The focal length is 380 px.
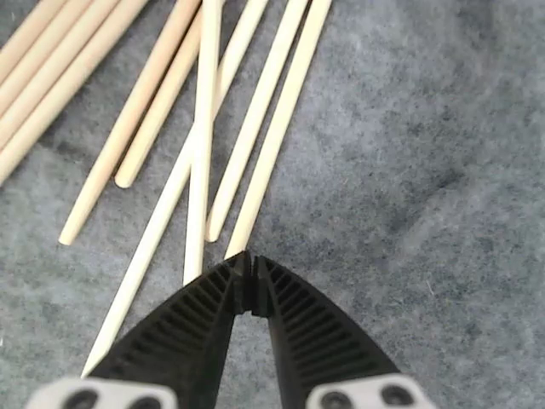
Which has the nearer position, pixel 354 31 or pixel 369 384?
pixel 369 384

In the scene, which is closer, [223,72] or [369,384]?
[369,384]

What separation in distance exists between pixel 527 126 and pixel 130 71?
13.9cm

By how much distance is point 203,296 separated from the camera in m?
0.104

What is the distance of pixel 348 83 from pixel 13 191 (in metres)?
0.118

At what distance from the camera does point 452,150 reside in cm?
13.7

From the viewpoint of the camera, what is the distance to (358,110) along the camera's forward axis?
5.26 inches

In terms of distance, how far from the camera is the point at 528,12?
0.133 metres

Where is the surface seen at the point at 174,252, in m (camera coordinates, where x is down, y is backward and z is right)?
(0.017, -0.135, -0.037)

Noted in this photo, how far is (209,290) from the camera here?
0.358 ft

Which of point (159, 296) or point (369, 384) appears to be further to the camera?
point (159, 296)

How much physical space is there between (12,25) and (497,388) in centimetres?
21.6

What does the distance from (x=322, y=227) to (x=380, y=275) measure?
0.028 meters

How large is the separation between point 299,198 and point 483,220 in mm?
68

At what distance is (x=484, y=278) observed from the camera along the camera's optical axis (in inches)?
5.69

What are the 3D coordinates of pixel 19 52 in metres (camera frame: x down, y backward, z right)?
(-0.048, -0.120, -0.082)

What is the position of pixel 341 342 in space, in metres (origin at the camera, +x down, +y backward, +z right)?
(0.032, -0.089, 0.014)

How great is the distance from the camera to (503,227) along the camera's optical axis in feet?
0.467

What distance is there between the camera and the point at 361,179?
137mm

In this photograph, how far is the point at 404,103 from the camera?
0.134 meters

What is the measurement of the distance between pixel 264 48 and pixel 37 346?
0.130m
